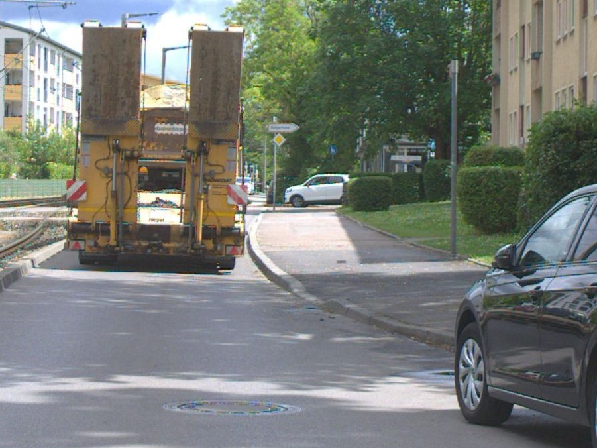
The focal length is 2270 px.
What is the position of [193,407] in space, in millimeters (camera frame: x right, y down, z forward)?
(-661, 1145, 14230)

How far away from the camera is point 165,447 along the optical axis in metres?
12.1

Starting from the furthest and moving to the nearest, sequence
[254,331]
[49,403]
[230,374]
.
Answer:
1. [254,331]
2. [230,374]
3. [49,403]

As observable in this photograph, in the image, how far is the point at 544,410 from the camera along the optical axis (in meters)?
13.3

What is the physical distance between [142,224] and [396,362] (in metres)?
13.9

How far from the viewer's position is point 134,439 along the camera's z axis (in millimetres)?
12505

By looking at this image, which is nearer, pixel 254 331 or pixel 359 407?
pixel 359 407

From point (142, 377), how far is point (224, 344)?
352cm

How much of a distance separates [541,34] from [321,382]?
64270 millimetres

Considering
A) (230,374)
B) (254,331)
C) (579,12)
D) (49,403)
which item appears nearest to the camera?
(49,403)

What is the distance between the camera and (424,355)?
750 inches

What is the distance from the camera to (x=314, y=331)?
69.9 ft

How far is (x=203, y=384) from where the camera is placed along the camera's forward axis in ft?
51.7

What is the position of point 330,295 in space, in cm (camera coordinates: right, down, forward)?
(38, 85, 2720)

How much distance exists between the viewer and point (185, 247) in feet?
104

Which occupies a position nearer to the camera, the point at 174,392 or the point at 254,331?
the point at 174,392

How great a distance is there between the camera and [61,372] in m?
16.6

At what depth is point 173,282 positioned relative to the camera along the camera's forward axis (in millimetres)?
29430

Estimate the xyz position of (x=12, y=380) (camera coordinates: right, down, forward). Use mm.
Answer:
(-1996, 1089, 15839)

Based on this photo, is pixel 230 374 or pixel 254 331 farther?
pixel 254 331

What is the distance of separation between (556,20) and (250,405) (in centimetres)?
5936

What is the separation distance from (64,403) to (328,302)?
37.8 ft

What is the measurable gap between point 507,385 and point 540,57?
67.0 metres
